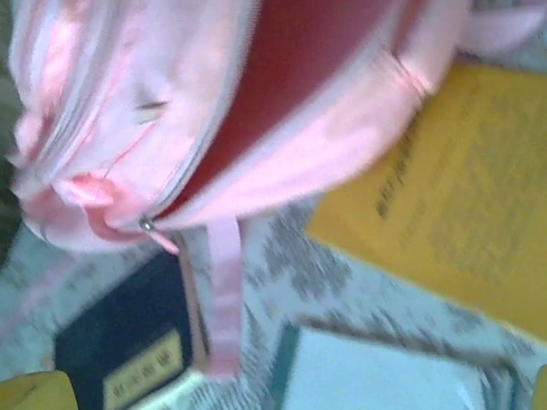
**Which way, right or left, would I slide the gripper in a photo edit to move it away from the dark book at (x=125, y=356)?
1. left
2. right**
2

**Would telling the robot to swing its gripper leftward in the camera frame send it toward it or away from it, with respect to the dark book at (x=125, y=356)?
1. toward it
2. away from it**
1

